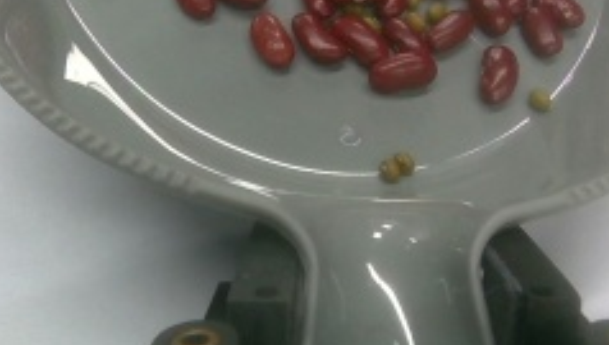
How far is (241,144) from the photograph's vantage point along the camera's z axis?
113mm

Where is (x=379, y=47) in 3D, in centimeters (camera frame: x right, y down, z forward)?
(1.8, -2.9, 13.0)

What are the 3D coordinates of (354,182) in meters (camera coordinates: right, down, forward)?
(0.010, 0.002, 0.111)

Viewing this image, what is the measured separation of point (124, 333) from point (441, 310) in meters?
0.07

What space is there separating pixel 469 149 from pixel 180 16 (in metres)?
0.07

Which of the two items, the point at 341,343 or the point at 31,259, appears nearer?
the point at 341,343

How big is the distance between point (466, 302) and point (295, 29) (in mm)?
80

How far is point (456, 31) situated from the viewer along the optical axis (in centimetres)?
13.6

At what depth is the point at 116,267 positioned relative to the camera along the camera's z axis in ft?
0.41

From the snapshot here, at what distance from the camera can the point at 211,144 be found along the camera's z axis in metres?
0.11

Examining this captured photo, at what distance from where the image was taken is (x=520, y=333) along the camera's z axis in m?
0.07

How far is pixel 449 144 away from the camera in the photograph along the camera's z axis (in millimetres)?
120

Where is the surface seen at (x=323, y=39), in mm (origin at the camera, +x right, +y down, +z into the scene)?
(5, -30, 130)

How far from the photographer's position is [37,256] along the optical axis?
0.407ft

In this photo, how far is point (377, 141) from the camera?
0.390ft

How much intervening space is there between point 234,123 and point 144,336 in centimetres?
4.9

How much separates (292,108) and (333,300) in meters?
0.05

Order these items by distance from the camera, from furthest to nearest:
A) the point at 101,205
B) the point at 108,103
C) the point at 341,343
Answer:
the point at 101,205, the point at 108,103, the point at 341,343

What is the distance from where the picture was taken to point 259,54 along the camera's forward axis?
0.13m

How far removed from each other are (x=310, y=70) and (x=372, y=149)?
0.03 meters

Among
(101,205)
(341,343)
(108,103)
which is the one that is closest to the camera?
(341,343)

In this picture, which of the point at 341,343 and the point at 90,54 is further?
the point at 90,54
